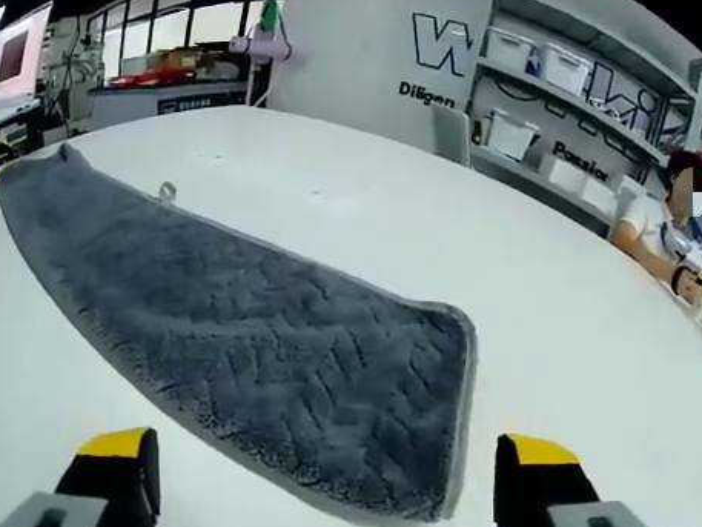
point (347, 94) depth estimate (m):
2.36
3D dist point (521, 185) to point (443, 68) (m):
1.04
point (521, 185)-point (51, 263) closer to camera:
point (51, 263)
depth order point (198, 100) vs point (120, 335) - farther:
point (198, 100)
range to point (378, 495) (m):
0.11
